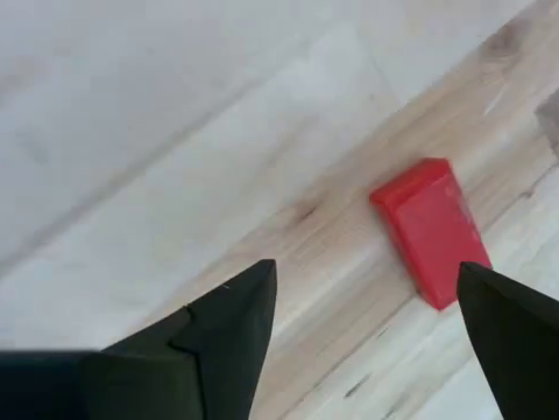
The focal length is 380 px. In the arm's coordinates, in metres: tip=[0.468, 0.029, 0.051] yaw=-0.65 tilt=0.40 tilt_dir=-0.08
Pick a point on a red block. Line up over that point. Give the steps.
Red block: at (430, 231)
Spot straight below the gripper: (312, 235)
Error right in the image ≈ 0.047 m
Error up in the image ≈ 0.002 m
Image right, in the arm's axes = (cos(yaw), sin(yaw)) = (cos(-0.65), sin(-0.65)) = (0.796, -0.605)
Image up, in the arm's axes = (-sin(yaw), cos(yaw)) = (0.605, 0.796)
Move = error right × image right + error up × image up = 0.047 × (0.796, -0.605) + 0.002 × (0.605, 0.796) = (0.039, -0.027) m
Target = tip + move = (0.468, 0.029) + (0.039, -0.027) = (0.507, 0.002) m
Distance to move = √(0.039² + (-0.027)²) = 0.047 m
Lined up to begin with (within 0.02 m)? 0.047 ≥ 0.02, so no
